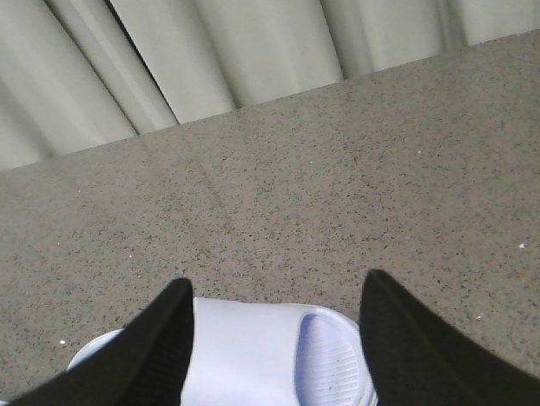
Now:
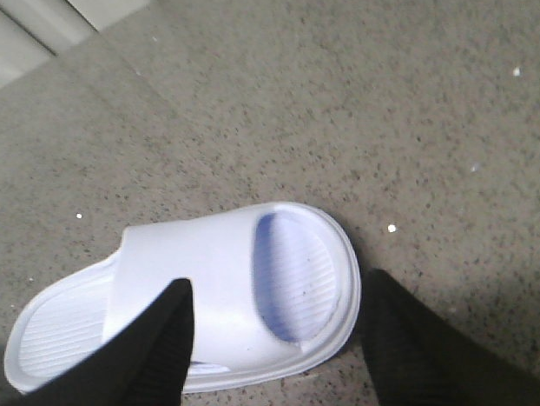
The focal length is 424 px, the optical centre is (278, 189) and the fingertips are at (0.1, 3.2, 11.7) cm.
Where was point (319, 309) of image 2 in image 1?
[341, 404]
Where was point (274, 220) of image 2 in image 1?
[313, 320]
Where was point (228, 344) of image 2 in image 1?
out of view
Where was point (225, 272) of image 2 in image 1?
[273, 354]
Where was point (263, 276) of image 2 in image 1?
[299, 365]
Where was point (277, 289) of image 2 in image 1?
[307, 379]
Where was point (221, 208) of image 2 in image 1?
[266, 299]
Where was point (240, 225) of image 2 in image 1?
[288, 318]
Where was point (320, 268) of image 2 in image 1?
[347, 369]
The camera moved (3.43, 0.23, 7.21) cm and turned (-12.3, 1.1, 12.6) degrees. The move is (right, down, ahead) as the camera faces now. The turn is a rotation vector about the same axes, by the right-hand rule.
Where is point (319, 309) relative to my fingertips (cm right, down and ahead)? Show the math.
Same point in image 1: (341, 404)
Lens distortion: small
Without the rotation = (341, 404) rotated by (12.3, -1.1, -12.6) degrees = (361, 283)
Parallax in x = 361 - 319 = 42 px
Pixels from centre = 361 - 278 = 83 px
Depth = (focal length * move right - pixels from centre * move ahead) / parallax = (424 * 3.43 - 83 * 7.21) / 42 = (1454.32 - 598.43) / 42 = 855.89 / 42 = 20.4 cm
Right of the camera = (x - centre x) * depth / focal length = (319 - 278) * 20.4 / 424 = 2.0 cm
Down from the camera = (y - centre y) * depth / focal length = (309 - 189) * 20.4 / 424 = 5.8 cm
Offset = (right, down, depth) - fingertips = (2.0, 5.8, 20.4) - (0.1, 3.2, 11.7) = (1.9, 2.6, 8.7) cm
Between the fingers? no
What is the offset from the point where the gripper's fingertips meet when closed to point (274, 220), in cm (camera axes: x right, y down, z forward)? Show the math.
Same point in image 1: (313, 320)
Lens distortion: small
Without the rotation = (313, 320) rotated by (12.3, -1.1, -12.6) degrees = (320, 216)
Parallax in x = 320 - 274 = 46 px
Pixels from centre = 320 - 278 = 42 px
Depth = (focal length * move right - pixels from centre * move ahead) / parallax = (424 * 3.43 - 42 * 7.21) / 46 = (1454.32 - 302.82) / 46 = 1151.5 / 46 = 25.0 cm
Right of the camera = (x - centre x) * depth / focal length = (274 - 278) * 25.0 / 424 = -0.2 cm
Down from the camera = (y - centre y) * depth / focal length = (220 - 189) * 25.0 / 424 = 1.8 cm
Offset = (right, down, depth) - fingertips = (-0.2, 1.8, 25.0) - (0.1, 3.2, 11.7) = (-0.3, -1.4, 13.3) cm
Between the fingers? no
